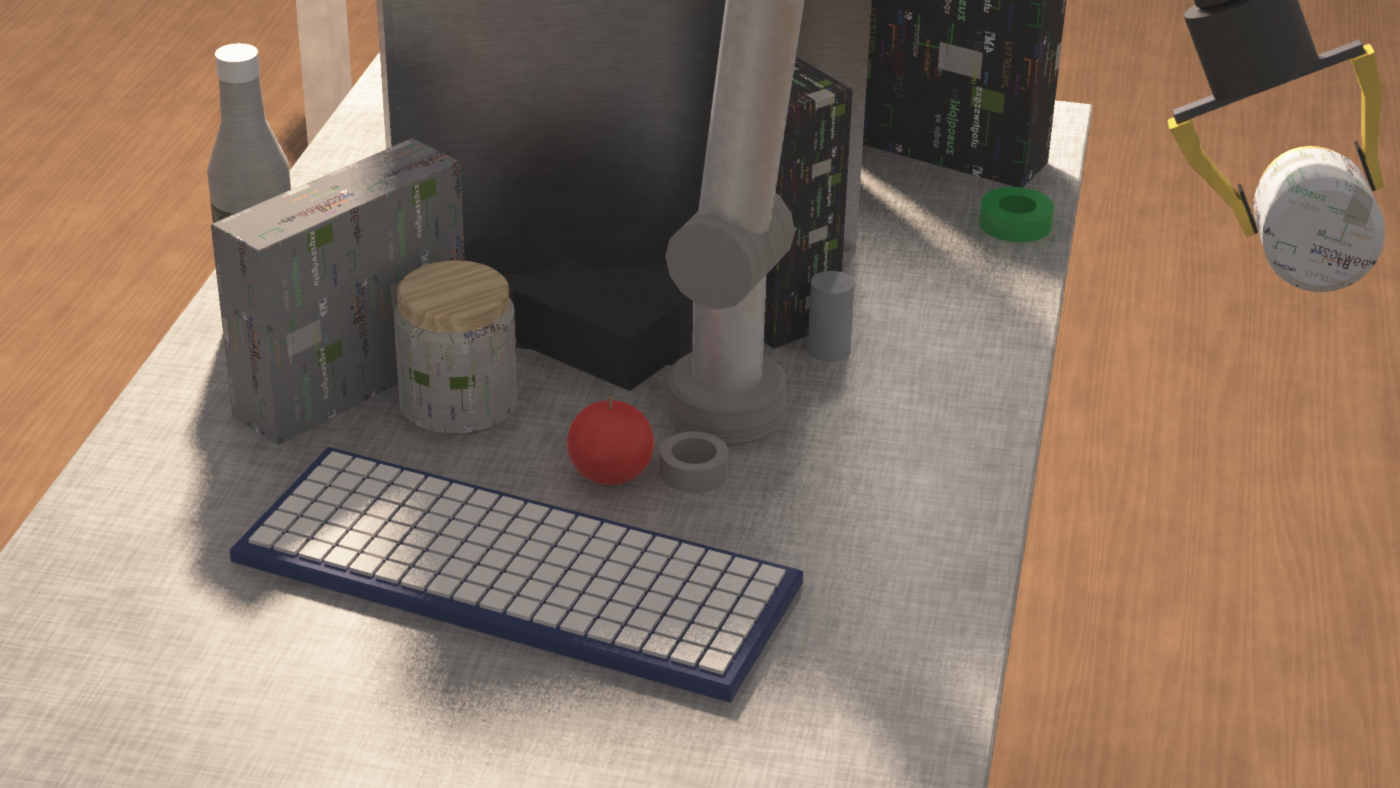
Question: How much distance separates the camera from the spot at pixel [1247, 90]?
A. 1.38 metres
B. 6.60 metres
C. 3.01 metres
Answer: A.

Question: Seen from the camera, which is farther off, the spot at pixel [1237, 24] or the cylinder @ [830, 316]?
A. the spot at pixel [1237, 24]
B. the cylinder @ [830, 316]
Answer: B.

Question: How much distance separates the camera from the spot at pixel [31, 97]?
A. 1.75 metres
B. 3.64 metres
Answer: B.

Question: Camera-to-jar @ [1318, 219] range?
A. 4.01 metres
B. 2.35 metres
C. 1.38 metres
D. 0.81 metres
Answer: C.

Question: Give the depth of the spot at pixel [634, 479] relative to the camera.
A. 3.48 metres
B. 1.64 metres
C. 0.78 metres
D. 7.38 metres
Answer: B.

